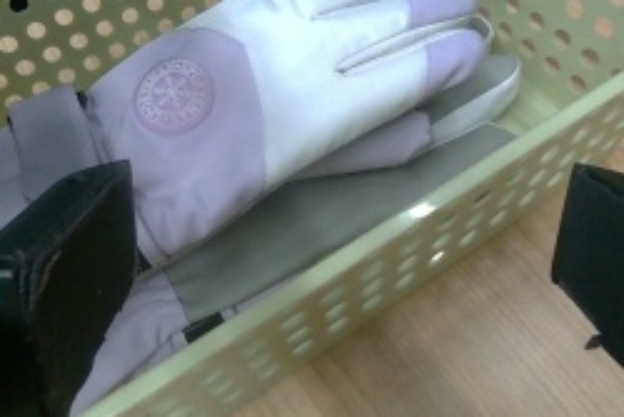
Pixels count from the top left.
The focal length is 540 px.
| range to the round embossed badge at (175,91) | 203 millimeters. |
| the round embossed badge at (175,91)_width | 30 millimeters. |
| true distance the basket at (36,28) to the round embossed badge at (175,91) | 113 millimeters. |
